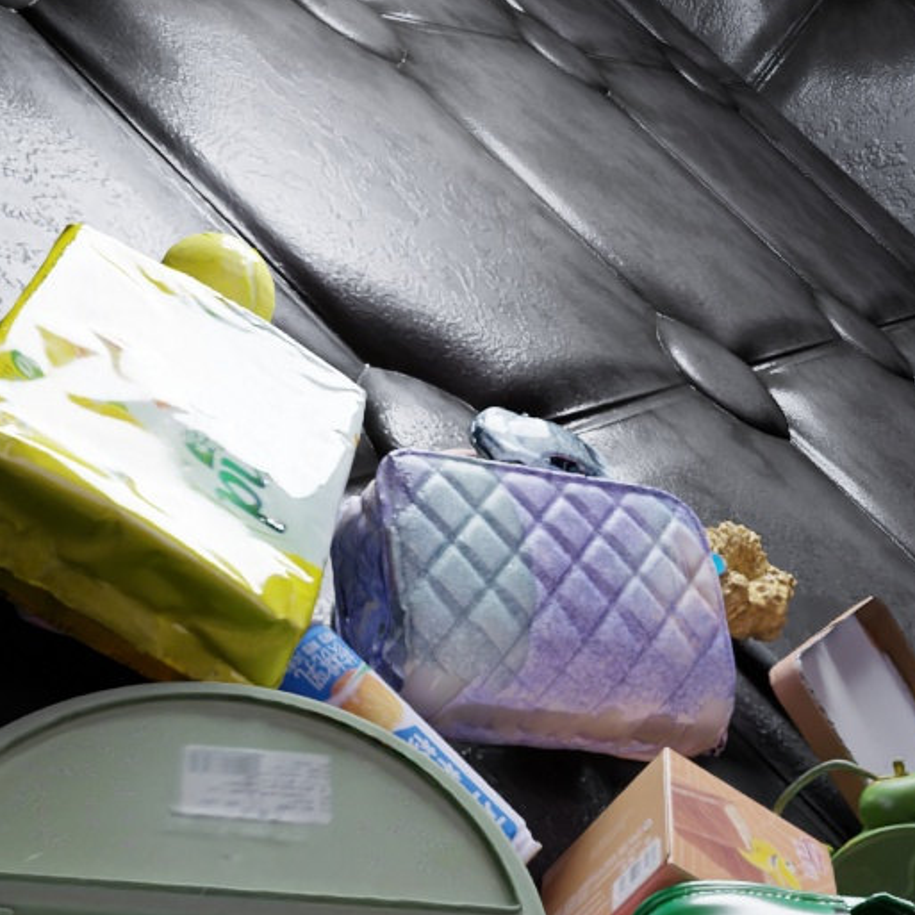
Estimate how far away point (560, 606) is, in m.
0.75
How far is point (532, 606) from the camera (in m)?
0.91
